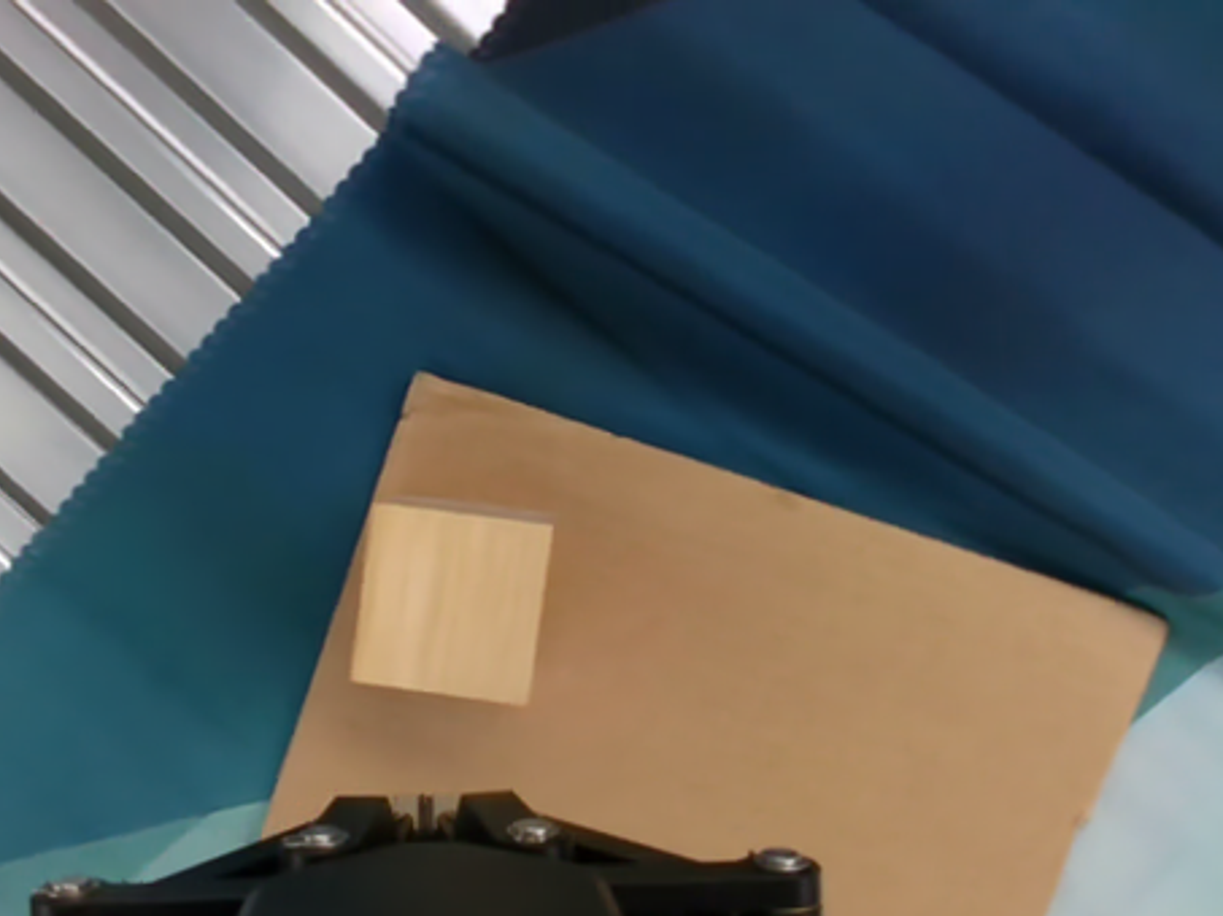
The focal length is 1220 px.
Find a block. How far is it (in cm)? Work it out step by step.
Location: (457, 563)
Opposite edges: (438, 692), (462, 510)
Size in the image = √((462 - 438)² + (692 - 510)²) = 184 px
Physical size ≈ 6.0 cm
Depth = focal length × physical size / size in the image = 1220 × 6.0 / 184 = 39.8 cm
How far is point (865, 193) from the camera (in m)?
0.443
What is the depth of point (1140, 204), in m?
0.438
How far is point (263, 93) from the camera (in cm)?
45.4
